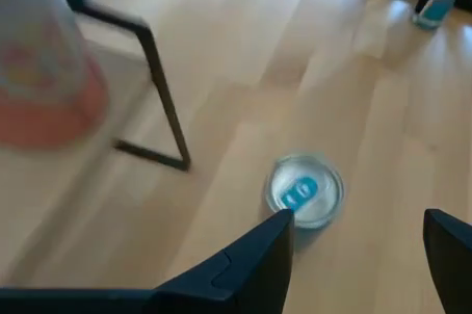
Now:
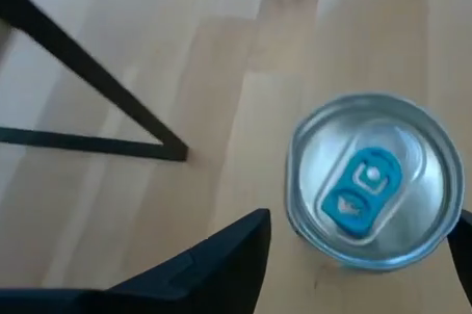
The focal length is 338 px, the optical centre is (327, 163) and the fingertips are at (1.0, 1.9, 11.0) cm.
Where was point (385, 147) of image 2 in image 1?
[314, 176]
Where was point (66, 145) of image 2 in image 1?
[112, 144]
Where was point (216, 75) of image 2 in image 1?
[221, 119]
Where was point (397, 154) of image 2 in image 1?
[319, 180]
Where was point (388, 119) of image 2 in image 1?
[318, 164]
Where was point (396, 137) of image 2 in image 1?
[320, 173]
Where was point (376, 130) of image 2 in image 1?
[312, 168]
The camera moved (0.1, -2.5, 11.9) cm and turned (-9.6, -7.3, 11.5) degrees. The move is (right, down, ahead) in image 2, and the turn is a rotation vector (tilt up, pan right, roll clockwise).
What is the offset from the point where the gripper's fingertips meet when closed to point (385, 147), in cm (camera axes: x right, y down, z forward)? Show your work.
Match in image 1: (314, 176)
Lens distortion: small, but the parallax is too slight for a reliable depth
Estimated depth ≈ 9.6 cm
Right of the camera = (x - centre x) · depth / focal length = (385 - 327) · 9.6 / 338 = 1.6 cm
Down from the camera = (y - centre y) · depth / focal length = (147 - 163) · 9.6 / 338 = -0.5 cm
Offset = (right, down, depth) - fingertips = (1.6, -0.5, 9.6) - (1.0, 1.9, 11.0) = (0.6, -2.4, -1.4) cm
Between the fingers? no
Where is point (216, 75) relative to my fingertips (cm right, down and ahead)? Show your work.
Match in image 1: (221, 119)
Lens distortion: small
Without the rotation = (221, 119) rotated by (9.6, 7.3, -11.5) degrees = (252, 80)
Parallax in x = 252 - 216 = 36 px
Pixels from centre = 252 - 327 = -75 px
Depth = (focal length · move right - pixels from centre · move ahead) / parallax = (338 · 0.1 - (-75) · 11.9) / 36 = (33.8 - (-892.5)) / 36 = 926.3 / 36 = 25.7 cm
Right of the camera = (x - centre x) · depth / focal length = (216 - 327) · 25.7 / 338 = -8.4 cm
Down from the camera = (y - centre y) · depth / focal length = (75 - 163) · 25.7 / 338 = -6.7 cm
Offset = (right, down, depth) - fingertips = (-8.4, -6.7, 25.7) - (1.0, 1.9, 11.0) = (-9.4, -8.6, 14.7) cm
Between the fingers? no
